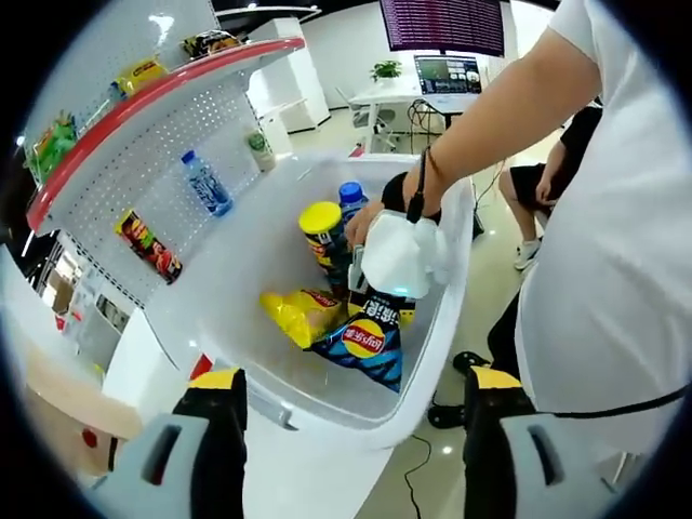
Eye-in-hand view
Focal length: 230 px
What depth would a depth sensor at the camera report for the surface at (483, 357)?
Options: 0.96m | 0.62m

0.96m

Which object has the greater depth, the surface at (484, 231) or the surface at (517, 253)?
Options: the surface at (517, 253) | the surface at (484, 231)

the surface at (484, 231)

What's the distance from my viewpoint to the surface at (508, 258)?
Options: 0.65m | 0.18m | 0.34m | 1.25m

1.25m

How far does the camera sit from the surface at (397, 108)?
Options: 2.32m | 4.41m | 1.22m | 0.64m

2.32m

